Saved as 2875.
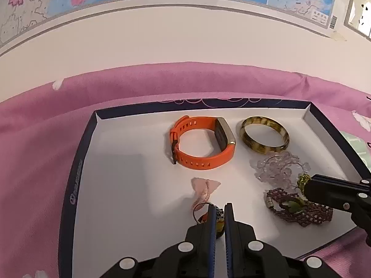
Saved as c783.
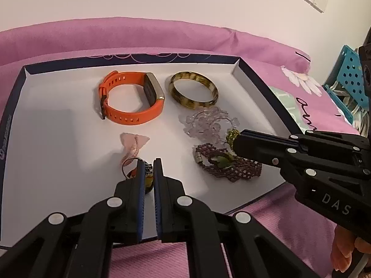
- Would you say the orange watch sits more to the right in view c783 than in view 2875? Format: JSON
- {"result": "no"}
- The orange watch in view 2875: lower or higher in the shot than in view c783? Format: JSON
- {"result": "lower"}
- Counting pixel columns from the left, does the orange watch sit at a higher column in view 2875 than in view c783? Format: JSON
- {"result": "yes"}
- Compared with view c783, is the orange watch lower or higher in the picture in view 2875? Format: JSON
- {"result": "lower"}
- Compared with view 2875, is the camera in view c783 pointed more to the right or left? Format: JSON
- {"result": "right"}
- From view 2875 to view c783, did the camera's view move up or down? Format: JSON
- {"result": "down"}
